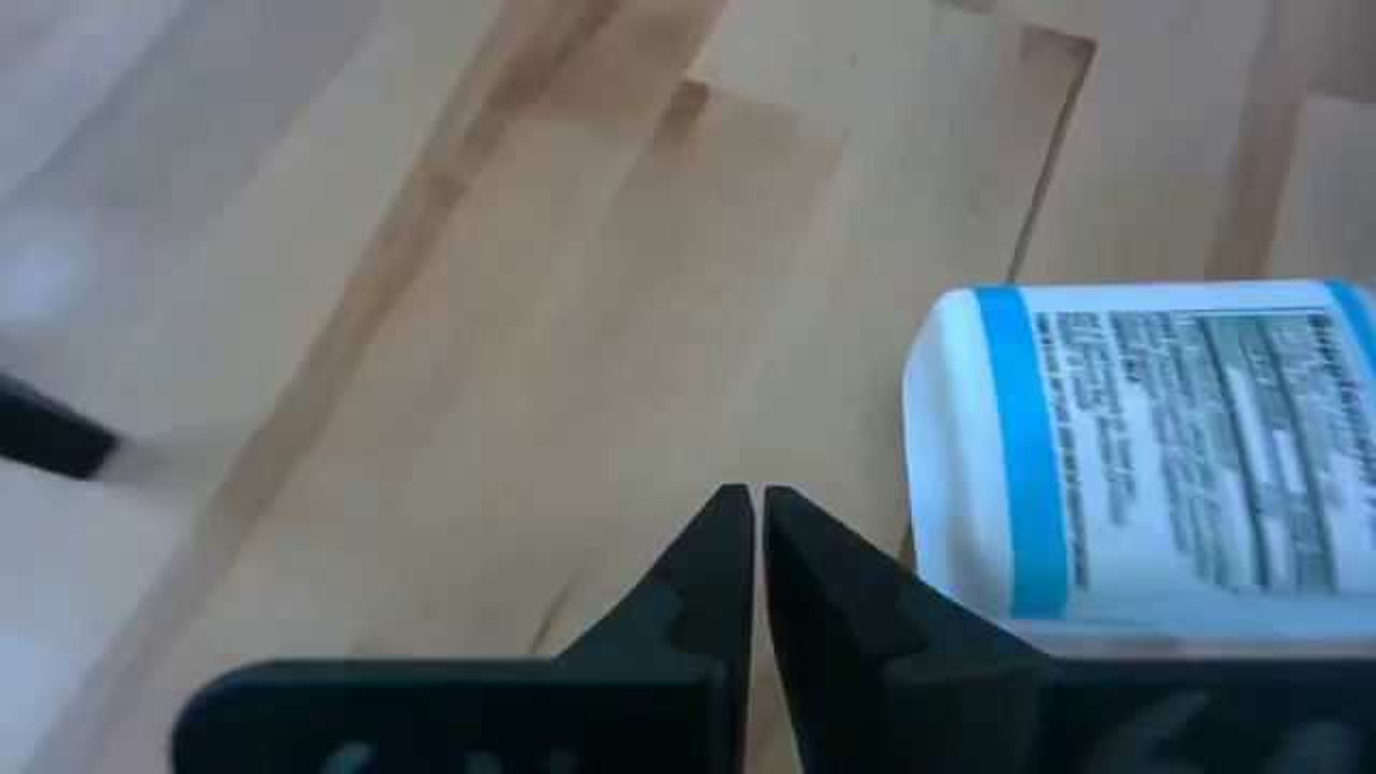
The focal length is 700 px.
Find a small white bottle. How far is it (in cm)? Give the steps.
Pixel: (1140, 418)
Endpoints: (1139, 287), (1139, 633)
Size in the image = 633 - 287 = 346 px
Real size ~ 4.7 cm
Depth = focal length * real size / size in the image = 700 * 4.7 / 346 = 9.5 cm
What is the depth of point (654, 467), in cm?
13.5
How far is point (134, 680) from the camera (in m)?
0.129
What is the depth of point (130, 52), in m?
0.189
